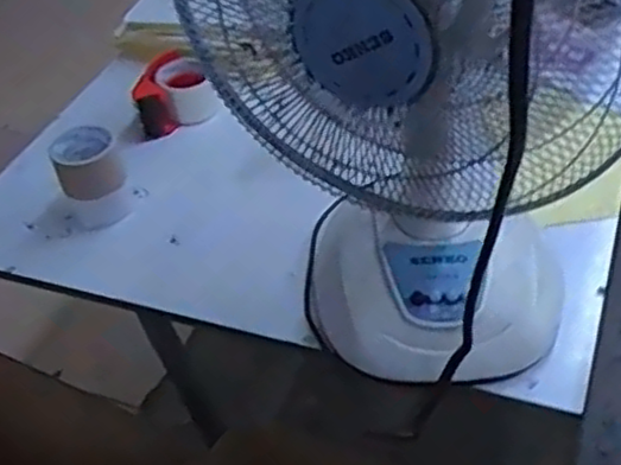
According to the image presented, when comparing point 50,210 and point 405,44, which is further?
point 50,210

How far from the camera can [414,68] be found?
604 mm

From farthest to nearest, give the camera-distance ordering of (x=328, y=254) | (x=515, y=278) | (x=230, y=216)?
1. (x=230, y=216)
2. (x=328, y=254)
3. (x=515, y=278)

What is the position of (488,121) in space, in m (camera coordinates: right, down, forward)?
(0.163, -0.102, 0.743)

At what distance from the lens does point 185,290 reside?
3.576ft

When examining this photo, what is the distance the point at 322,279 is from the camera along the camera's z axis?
37.81 inches

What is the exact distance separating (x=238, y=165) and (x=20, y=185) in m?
0.277

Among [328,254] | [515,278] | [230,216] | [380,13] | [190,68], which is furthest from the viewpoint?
[190,68]

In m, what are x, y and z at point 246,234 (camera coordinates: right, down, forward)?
(-0.084, 0.002, 1.078)

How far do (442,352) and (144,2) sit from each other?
2.453ft

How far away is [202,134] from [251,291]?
236mm

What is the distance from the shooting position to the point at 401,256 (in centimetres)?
91.2

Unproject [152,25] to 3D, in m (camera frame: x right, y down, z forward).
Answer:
(-0.241, -0.317, 1.256)

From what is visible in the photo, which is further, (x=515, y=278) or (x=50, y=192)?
(x=50, y=192)

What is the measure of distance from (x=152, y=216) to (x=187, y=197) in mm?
51

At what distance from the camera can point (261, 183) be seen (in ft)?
3.452

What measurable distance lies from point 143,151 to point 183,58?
0.156 m

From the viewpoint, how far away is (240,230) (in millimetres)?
1077

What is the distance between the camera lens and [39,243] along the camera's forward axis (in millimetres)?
1021

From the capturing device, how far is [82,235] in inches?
41.40

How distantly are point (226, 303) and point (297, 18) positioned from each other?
54.7 centimetres

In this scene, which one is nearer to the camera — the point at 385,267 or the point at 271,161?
the point at 385,267

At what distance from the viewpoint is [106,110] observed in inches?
47.54
